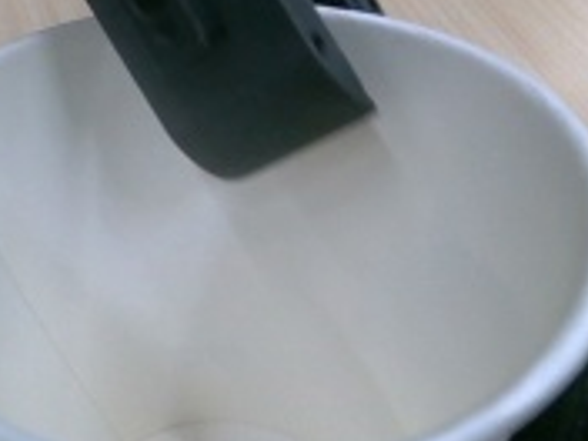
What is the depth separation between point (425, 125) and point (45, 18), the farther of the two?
175 millimetres
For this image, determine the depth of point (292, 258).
98 millimetres
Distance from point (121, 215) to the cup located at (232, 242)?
15 millimetres
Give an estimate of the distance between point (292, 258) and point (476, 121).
30 millimetres
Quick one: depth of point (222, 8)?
86 millimetres
